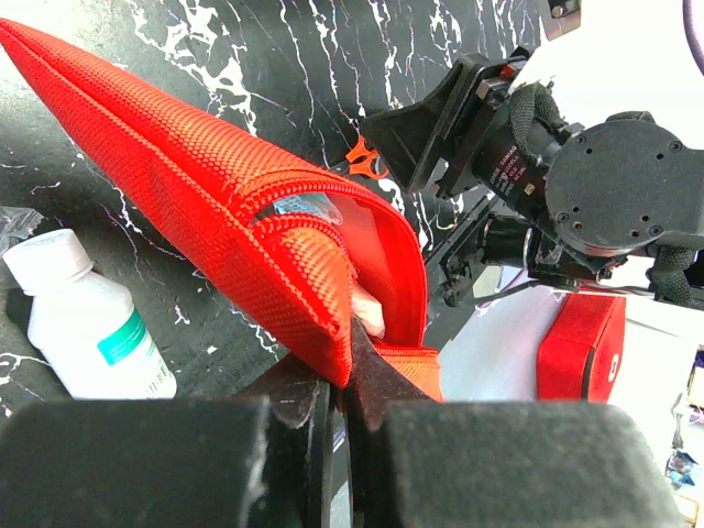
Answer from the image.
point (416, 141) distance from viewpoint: 0.312 m.
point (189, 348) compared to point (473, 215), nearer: Point (189, 348).
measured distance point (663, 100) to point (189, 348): 0.676 m.
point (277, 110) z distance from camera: 0.293 m.
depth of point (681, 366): 2.253 m.
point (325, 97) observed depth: 0.322 m.
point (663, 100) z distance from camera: 0.581 m.
